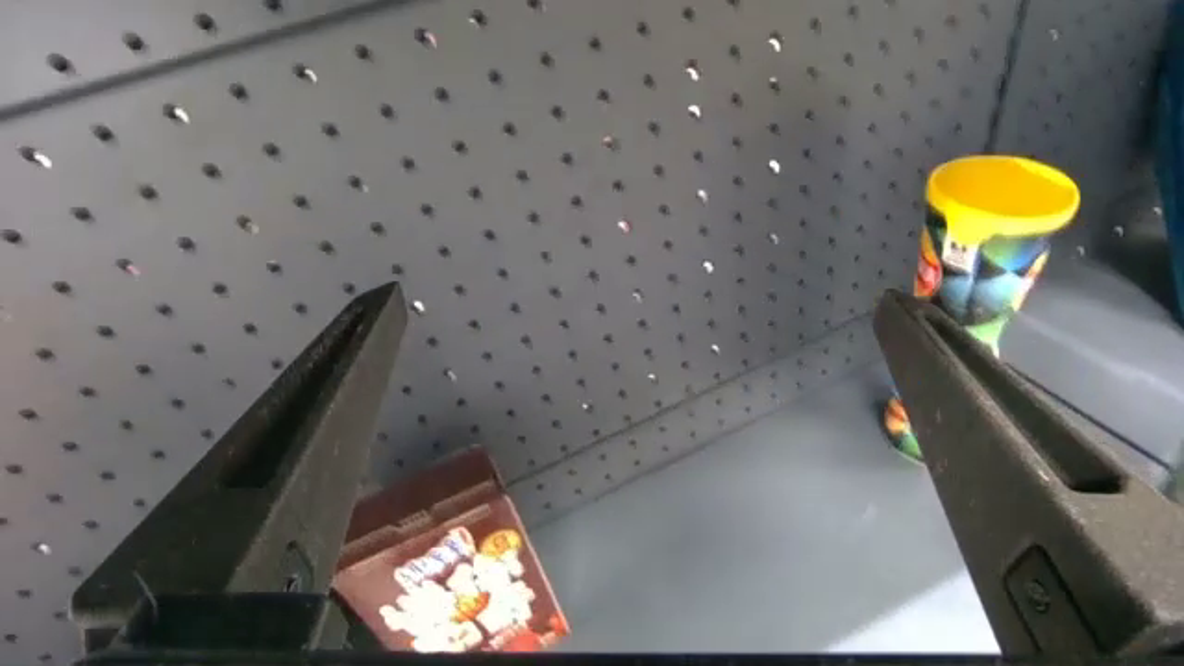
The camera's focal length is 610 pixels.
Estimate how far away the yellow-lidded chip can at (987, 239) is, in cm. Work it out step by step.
Real size ≈ 6.7 cm
Edges: (929, 206), (1040, 269)
Size in the image = √((1040 - 929)² + (269 - 206)²) = 128 px
Depth = focal length · real size / size in the image = 610 · 6.7 / 128 = 31.9 cm
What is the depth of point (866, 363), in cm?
51.0
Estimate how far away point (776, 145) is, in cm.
35.5
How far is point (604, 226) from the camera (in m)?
0.337
